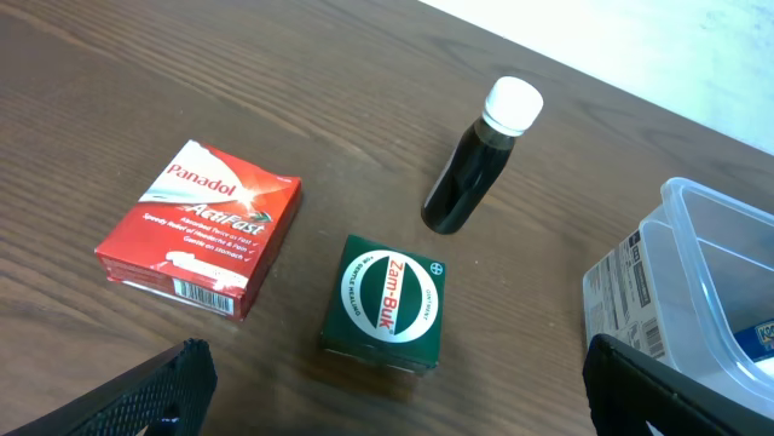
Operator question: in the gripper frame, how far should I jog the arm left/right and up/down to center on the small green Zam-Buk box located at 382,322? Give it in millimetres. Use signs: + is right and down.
-3, 67
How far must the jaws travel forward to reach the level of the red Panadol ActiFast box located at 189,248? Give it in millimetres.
96
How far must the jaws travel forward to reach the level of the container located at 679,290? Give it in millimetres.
102
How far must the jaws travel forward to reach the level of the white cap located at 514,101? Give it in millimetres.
154
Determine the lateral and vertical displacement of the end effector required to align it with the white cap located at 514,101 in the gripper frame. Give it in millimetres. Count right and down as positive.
70, -35
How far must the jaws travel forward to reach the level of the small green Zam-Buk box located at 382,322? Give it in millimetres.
90
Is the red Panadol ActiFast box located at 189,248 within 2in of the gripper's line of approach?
nope
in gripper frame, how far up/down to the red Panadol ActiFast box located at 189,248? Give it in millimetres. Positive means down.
26
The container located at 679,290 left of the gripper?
nope
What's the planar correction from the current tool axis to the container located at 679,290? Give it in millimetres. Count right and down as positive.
158, 55
